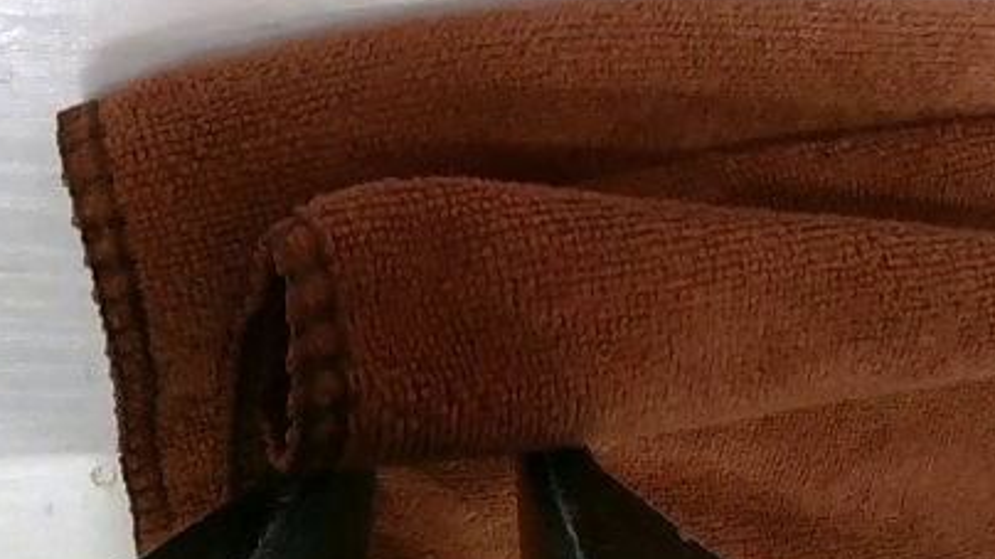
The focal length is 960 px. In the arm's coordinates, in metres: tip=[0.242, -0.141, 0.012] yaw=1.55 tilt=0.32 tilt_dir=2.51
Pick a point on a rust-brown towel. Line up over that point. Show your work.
Rust-brown towel: at (890, 279)
Where the gripper would land: (445, 402)
Offset right in the image ≈ 0.059 m
Offset up in the image ≈ 0.026 m
Image right, in the arm's axes = (cos(yaw), sin(yaw)) = (cos(1.55), sin(1.55)) = (0.021, 1.000)
Image up, in the arm's axes = (-sin(yaw), cos(yaw)) = (-1.000, 0.021)
Move = offset right × image right + offset up × image up = 0.059 × (0.021, 1.000) + 0.026 × (-1.000, 0.021) = (-0.025, 0.060) m
Goal = tip + move = (0.242, -0.141) + (-0.025, 0.060) = (0.217, -0.081) m
Distance to move = √((-0.025)² + 0.060²) = 0.065 m
Lined up before the move (within 0.02 m)? 0.065 ≥ 0.02, so no
